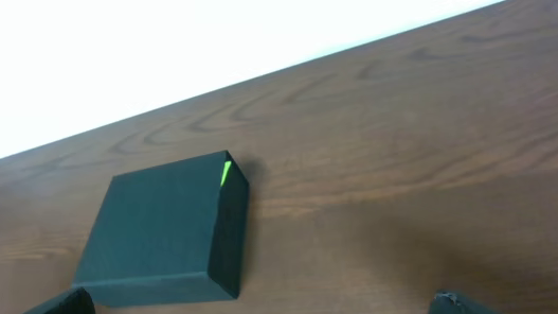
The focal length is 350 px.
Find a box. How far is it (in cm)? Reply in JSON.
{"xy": [164, 245], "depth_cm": 41.7}
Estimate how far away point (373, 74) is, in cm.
57.9
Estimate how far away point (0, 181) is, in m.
0.87
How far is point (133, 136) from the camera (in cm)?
75.2
